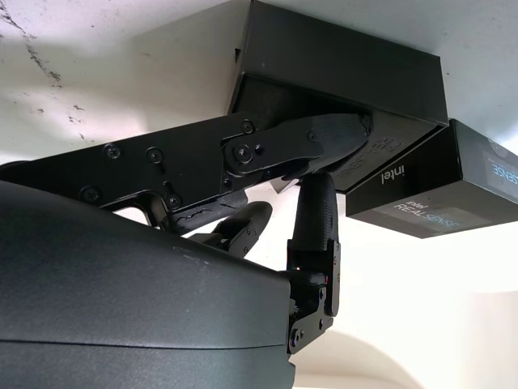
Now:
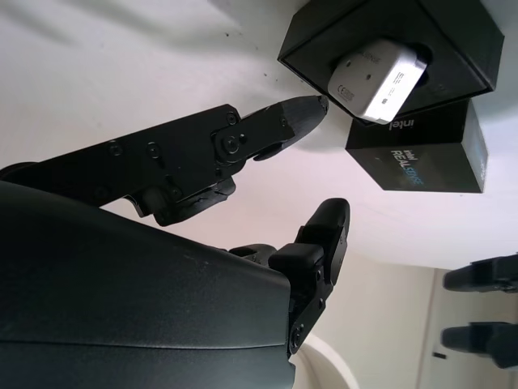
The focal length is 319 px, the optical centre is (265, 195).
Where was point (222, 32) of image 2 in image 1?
hidden
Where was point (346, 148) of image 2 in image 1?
[348, 215]
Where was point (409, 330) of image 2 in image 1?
out of view
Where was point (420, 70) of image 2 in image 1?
hidden
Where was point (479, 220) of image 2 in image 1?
out of view
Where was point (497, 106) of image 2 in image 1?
[499, 118]
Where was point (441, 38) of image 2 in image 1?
[341, 102]
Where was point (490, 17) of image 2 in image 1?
[410, 47]
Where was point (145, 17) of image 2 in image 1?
hidden
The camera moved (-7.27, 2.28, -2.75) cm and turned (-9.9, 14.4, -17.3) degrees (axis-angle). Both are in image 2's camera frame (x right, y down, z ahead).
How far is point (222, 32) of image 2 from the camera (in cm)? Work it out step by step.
Match in image 1: hidden, so can't triangulate
Estimated depth ≈ 25.0 cm
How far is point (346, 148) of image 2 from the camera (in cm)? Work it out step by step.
Match in image 1: (348, 215)
Lens distortion: small
Without the rotation = (348, 215) rotated by (9.9, -14.4, 17.3) degrees = (266, 172)
Shift in x = 266 - 346 = -80 px
Pixels from centre = 266 - 265 = 1 px
Depth = (focal length × move right - pixels from centre × move ahead) / shift = (319 × (-7.27) - 1 × (-2.75)) / (-80) = (-2319.13 - (-2.75)) / (-80) = -2316.38 / (-80) = 29.0 cm
